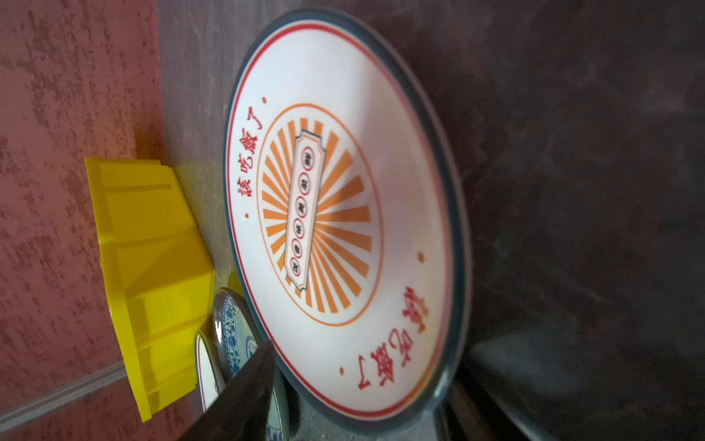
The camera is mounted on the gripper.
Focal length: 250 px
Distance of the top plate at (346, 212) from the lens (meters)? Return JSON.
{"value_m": 0.108}

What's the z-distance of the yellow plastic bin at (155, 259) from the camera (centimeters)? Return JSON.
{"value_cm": 28.0}

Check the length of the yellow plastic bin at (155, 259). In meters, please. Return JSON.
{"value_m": 0.408}

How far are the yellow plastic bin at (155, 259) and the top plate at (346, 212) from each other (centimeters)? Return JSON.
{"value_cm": 28.2}

